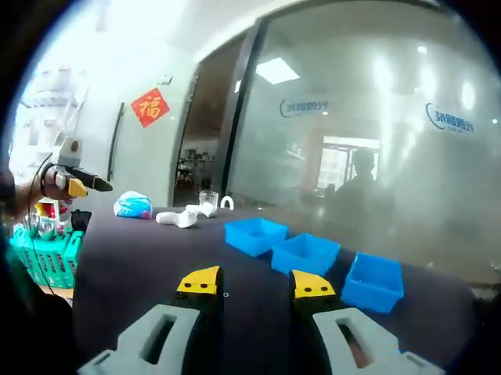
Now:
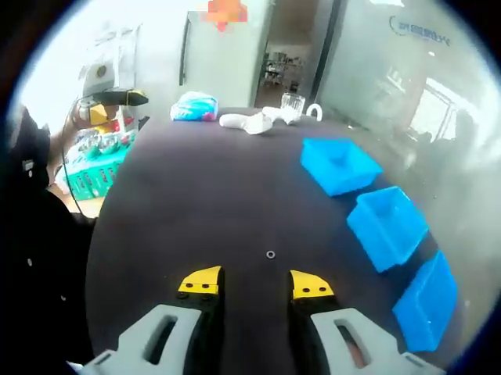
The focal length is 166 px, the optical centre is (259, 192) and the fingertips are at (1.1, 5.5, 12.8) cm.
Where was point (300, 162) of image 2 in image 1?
[226, 242]
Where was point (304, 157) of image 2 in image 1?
[228, 236]
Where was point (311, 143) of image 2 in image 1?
[231, 225]
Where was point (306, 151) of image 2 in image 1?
[228, 232]
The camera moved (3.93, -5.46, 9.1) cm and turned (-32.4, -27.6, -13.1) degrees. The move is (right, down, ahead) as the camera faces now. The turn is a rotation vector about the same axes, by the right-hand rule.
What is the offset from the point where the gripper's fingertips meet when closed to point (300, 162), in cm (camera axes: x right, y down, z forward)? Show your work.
Match in image 1: (226, 242)
Lens distortion: too large to triangulate
Estimated depth ≈ 33.9 cm
Right of the camera ≈ 8.7 cm
Down from the camera ≈ -6.3 cm
From the fingertips = (right, down, depth) − fingertips = (8.7, -6.3, 33.9) − (1.1, 5.5, 12.8) = (7.6, -11.8, 21.1) cm
Between the fingers? no
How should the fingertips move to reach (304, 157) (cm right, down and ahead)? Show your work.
Match in image 1: (228, 236)
Lens distortion: too large to triangulate
Estimated depth ≈ 32.2 cm
Right of the camera ≈ 9.2 cm
Down from the camera ≈ -7.1 cm
From the fingertips = (right, down, depth) − fingertips = (9.2, -7.1, 32.2) − (1.1, 5.5, 12.8) = (8.1, -12.6, 19.4) cm
Between the fingers? no
